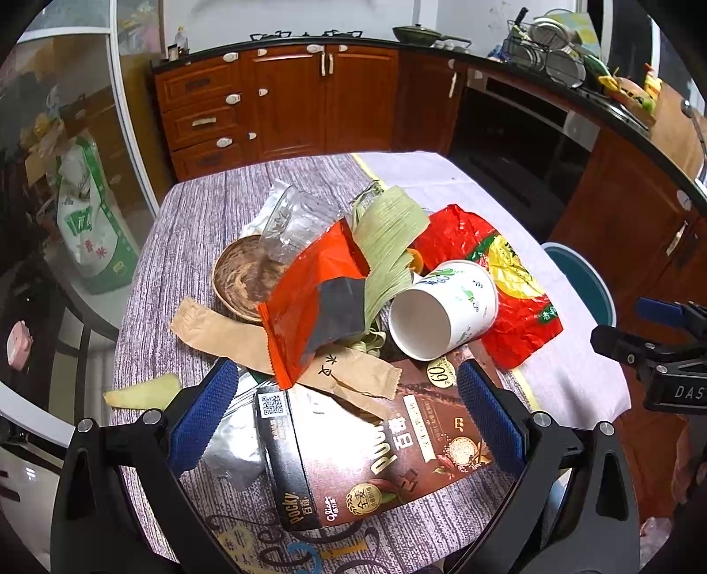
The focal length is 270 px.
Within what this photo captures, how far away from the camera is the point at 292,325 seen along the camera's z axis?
0.545 feet

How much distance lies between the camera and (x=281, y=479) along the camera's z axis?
0.419 feet

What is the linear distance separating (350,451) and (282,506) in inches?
2.18

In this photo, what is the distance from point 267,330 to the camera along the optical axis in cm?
20.4

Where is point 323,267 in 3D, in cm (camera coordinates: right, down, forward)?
(-1.3, -1.1, 15.3)

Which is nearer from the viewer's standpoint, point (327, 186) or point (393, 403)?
point (393, 403)

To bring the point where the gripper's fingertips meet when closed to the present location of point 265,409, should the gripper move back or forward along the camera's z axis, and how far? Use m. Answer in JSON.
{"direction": "forward", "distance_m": 0.023}

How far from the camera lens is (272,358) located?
18.3 centimetres

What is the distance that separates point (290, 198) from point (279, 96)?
4.017ft

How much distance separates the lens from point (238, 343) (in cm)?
19.9

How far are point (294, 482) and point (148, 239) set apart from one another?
373 millimetres

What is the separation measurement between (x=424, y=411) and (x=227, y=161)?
1437 mm

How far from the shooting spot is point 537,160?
0.640m

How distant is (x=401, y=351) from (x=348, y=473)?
4.23 inches

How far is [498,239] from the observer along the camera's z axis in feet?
0.756

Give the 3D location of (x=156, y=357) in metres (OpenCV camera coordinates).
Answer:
(-0.183, 0.068, 0.210)

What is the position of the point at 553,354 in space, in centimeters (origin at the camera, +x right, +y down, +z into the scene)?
(23.0, 7.5, 22.9)

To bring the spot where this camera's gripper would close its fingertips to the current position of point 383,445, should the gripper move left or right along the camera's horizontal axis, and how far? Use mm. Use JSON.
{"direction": "right", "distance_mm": 25}

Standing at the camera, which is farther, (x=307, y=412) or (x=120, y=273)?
(x=120, y=273)

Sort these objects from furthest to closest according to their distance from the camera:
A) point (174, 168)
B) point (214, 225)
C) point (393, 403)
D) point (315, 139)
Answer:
point (315, 139), point (174, 168), point (214, 225), point (393, 403)

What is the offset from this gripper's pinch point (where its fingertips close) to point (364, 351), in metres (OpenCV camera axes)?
(0.015, 0.015, 0.073)

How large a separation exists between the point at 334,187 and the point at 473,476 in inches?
16.01

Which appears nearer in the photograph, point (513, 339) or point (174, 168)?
point (513, 339)

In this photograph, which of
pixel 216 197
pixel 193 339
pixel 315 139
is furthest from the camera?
pixel 315 139

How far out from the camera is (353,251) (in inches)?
6.41

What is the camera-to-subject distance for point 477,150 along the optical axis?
87.6 centimetres

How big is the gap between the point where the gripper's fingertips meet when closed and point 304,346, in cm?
3.7
